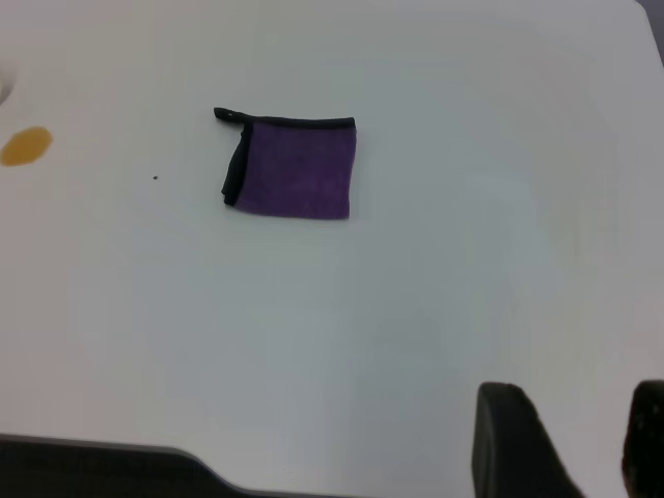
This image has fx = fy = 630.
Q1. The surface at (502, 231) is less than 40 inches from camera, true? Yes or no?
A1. yes

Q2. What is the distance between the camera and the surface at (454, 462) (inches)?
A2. The surface at (454, 462) sits about 17.9 inches away.

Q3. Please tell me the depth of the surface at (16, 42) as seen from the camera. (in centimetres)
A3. Looks like 66.4 centimetres.

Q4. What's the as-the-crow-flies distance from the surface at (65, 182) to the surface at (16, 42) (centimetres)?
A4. approx 20.1 centimetres

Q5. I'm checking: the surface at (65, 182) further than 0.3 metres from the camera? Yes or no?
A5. yes

